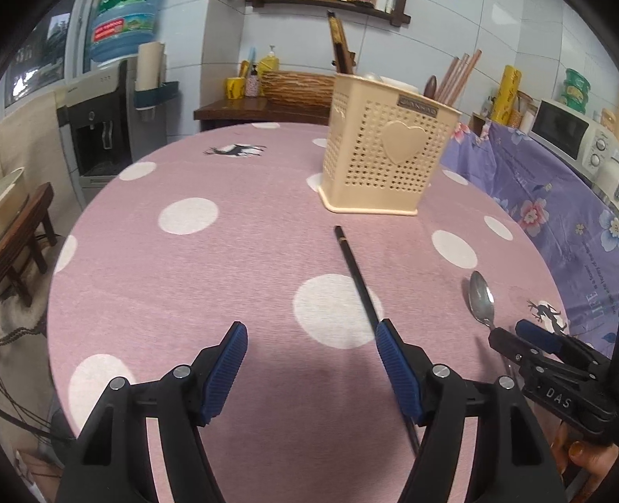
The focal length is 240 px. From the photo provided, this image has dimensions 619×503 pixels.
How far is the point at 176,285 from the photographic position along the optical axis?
0.174 m

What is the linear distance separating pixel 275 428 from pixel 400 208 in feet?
0.922

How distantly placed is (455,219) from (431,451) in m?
0.365

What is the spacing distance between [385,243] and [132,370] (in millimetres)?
258

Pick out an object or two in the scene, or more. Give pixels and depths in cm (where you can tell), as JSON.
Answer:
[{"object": "water dispenser", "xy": [103, 127]}, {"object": "wooden bench", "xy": [24, 241]}, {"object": "cream perforated utensil holder", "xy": [386, 145], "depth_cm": 22.6}, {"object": "microwave", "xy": [567, 131]}, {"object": "black chopstick", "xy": [357, 273], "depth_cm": 20.6}, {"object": "wicker basket", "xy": [296, 88], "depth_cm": 67.9}]

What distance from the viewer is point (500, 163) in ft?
2.553

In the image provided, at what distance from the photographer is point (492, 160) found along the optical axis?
29.93 inches

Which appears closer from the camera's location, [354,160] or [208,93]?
[354,160]

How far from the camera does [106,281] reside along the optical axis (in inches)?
6.30

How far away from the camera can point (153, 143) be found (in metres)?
0.722

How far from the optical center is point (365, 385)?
137 millimetres

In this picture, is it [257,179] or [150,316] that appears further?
[257,179]

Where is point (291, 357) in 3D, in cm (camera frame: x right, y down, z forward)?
(-1.2, 6.9, 14.7)

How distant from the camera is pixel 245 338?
0.113 m

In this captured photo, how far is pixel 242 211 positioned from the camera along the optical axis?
0.258 metres

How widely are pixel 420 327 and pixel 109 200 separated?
40.1 centimetres

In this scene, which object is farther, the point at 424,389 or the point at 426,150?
the point at 426,150

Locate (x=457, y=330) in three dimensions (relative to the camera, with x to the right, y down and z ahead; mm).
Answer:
(130, 69, 176)
